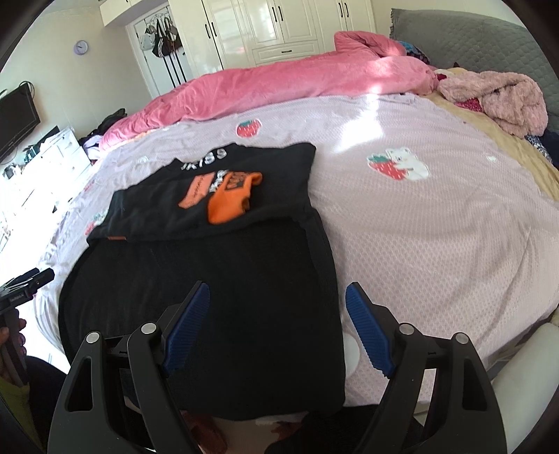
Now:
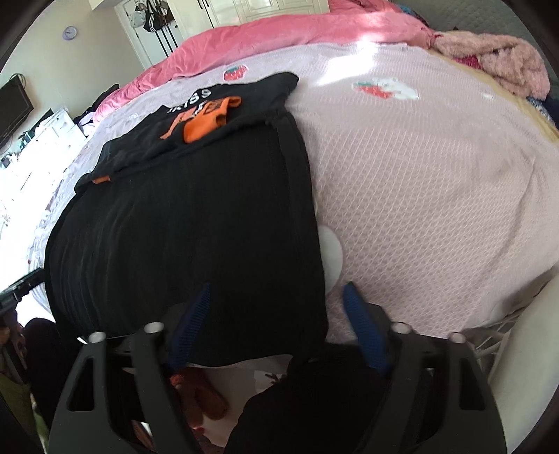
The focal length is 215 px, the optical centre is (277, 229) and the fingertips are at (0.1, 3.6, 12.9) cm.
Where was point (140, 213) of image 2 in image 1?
[172, 299]
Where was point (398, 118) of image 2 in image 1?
[411, 209]
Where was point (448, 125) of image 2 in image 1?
[456, 208]
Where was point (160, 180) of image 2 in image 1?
[189, 264]
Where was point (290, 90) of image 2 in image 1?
[310, 166]
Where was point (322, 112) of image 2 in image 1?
[344, 204]
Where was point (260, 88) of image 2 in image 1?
[281, 162]
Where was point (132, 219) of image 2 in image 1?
[164, 302]
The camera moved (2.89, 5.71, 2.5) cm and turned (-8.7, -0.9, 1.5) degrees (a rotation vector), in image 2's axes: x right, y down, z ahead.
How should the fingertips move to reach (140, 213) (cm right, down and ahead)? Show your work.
In image 1: (172, 299)
Lens distortion: too large to triangulate
Depth by eye: about 17.2 cm
Right of the camera: about -13.0 cm
Down from the camera: about -1.5 cm
Offset = (right, down, depth) - fingertips = (-13.0, -1.5, 17.2) - (0.1, 3.6, 12.9) = (-13.1, -5.1, 4.3) cm
Would the fingertips close on that exact spot? no
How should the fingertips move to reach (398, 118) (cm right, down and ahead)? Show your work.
In image 1: (411, 209)
Lens distortion: too large to triangulate
Depth by eye: about 17.3 cm
Right of the camera: about 12.3 cm
Down from the camera: about -11.4 cm
Offset = (right, down, depth) - fingertips = (12.3, -11.4, 17.3) - (0.1, 3.6, 12.9) = (12.2, -15.0, 4.4) cm
Would the fingertips close on that exact spot? no
